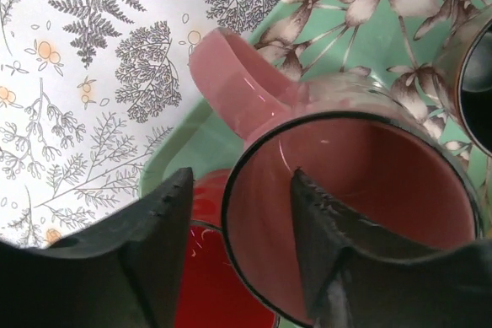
To get the green tray at x=202, y=146 to the red mug at x=217, y=304, which way does it have to go in the frame: down or up? Format: JSON
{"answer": "down"}
Are my jaws positioned on the left of the green tray at x=202, y=146? Format: JSON
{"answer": false}
In the camera view, which horizontal direction from the red mug at x=217, y=304 is the gripper in? Format: JSON
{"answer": "right"}
